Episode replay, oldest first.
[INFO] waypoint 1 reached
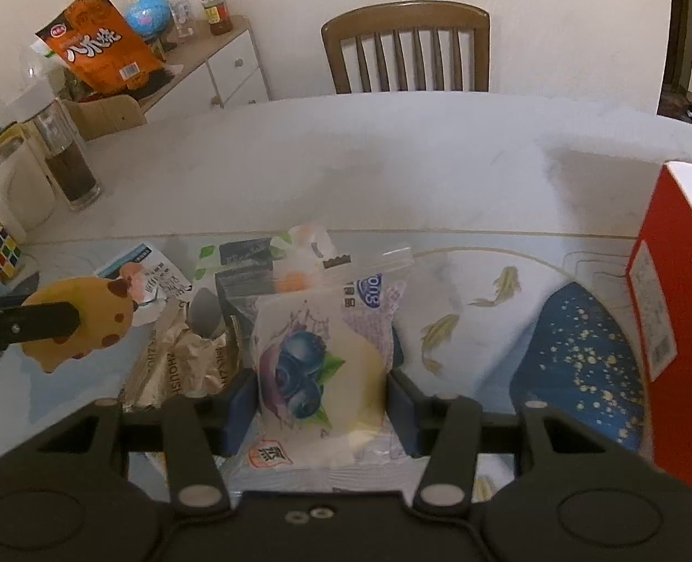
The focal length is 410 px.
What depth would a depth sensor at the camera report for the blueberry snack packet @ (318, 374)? 13.5 centimetres.
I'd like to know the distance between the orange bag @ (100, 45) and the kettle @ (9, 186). 34.5 centimetres.
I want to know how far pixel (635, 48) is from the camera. 85.6 centimetres.
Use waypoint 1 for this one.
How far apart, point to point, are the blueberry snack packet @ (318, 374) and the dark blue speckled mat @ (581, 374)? 20.6 centimetres.
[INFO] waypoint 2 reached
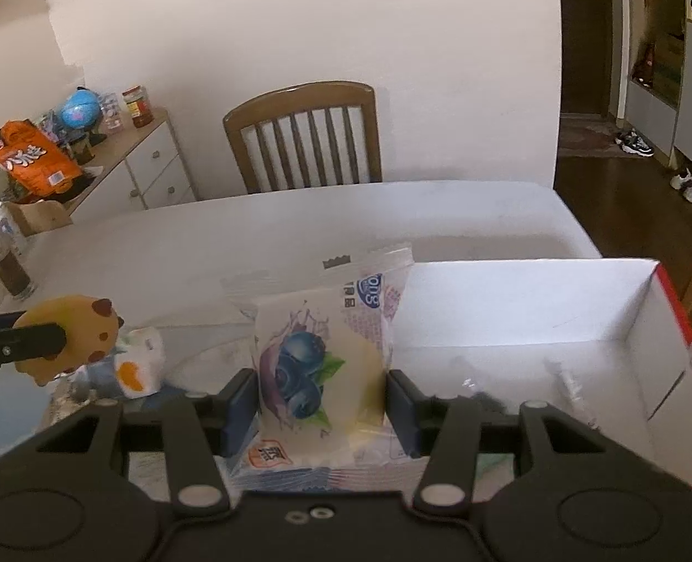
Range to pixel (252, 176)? 124.6 centimetres.
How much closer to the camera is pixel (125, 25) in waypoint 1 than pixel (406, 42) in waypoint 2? 49.4 centimetres.
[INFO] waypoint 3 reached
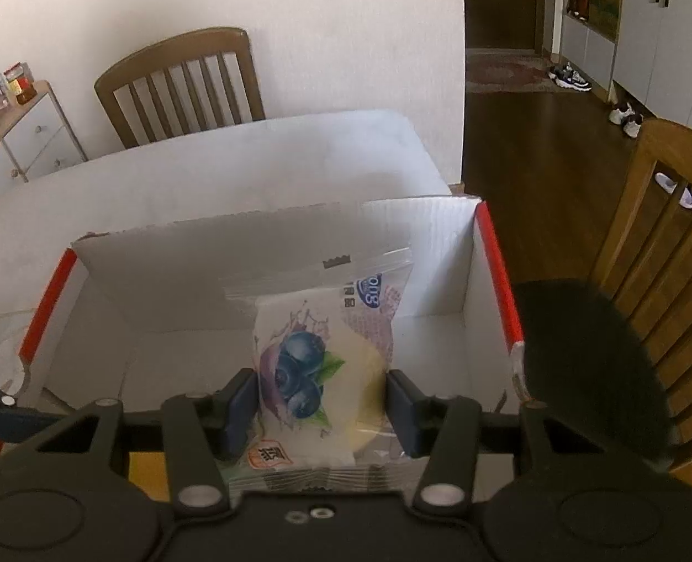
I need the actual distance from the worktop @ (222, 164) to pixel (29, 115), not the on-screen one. 96.0 centimetres.
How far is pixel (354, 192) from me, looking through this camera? 41.2 centimetres.
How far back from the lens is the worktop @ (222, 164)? 48.0 centimetres.
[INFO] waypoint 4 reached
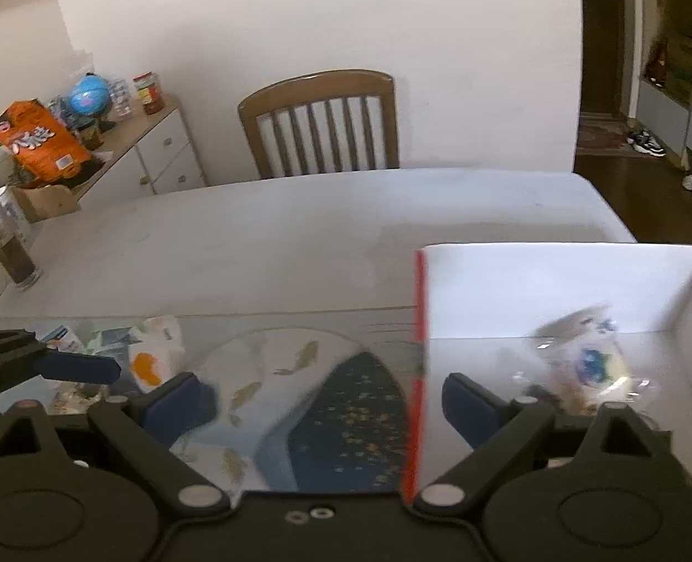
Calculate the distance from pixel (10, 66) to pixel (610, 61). 335.4 centimetres.
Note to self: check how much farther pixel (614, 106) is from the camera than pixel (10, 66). 163.7 centimetres.
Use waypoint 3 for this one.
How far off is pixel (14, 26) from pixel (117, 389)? 132.2 centimetres.
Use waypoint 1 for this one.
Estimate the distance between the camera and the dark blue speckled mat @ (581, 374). 24.4 centimetres.
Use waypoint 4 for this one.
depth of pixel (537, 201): 52.8 centimetres.
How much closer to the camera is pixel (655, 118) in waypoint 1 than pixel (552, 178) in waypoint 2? 86.2 centimetres.
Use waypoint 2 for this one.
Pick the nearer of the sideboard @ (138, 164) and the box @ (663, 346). The box.
